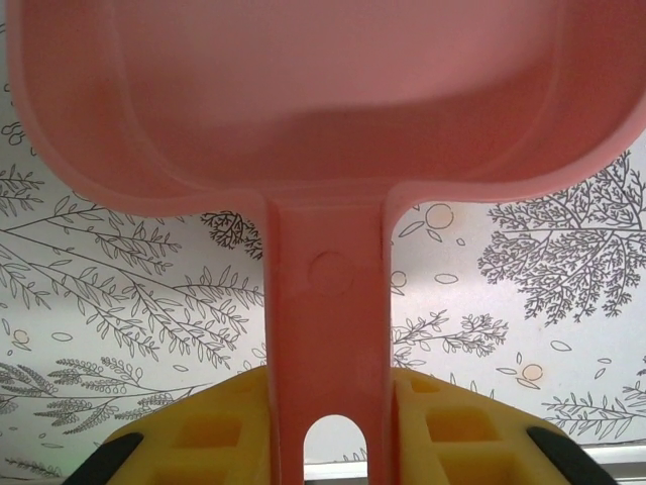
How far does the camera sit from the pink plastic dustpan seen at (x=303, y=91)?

~11.5 centimetres

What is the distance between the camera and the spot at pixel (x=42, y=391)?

~16.1 centimetres

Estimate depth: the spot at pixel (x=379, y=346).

~7.9 centimetres

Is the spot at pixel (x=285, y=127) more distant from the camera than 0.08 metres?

yes

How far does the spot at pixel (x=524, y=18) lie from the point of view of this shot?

~10.7 centimetres

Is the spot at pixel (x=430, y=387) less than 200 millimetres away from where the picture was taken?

yes

